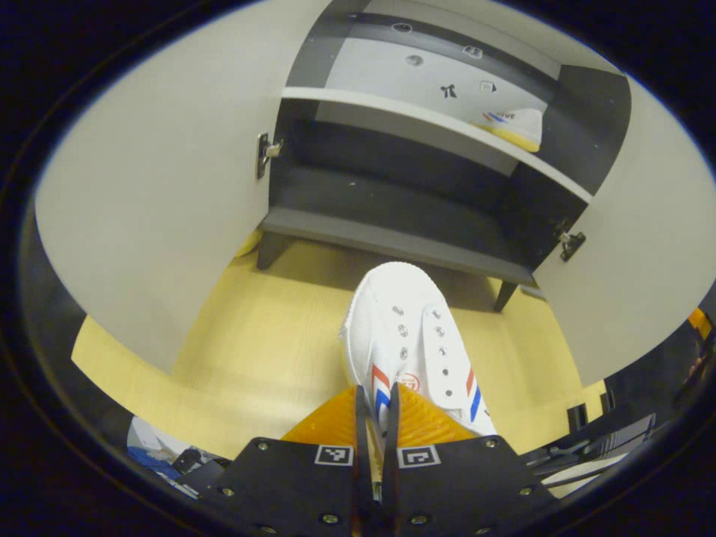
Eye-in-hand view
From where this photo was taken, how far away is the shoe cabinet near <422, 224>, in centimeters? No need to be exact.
27 cm

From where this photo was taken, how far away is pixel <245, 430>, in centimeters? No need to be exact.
15 cm

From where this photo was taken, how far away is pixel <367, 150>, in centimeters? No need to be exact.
37 cm

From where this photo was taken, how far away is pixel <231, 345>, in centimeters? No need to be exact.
22 cm

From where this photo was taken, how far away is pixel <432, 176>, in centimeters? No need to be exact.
40 cm

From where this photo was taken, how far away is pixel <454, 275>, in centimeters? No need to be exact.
37 cm

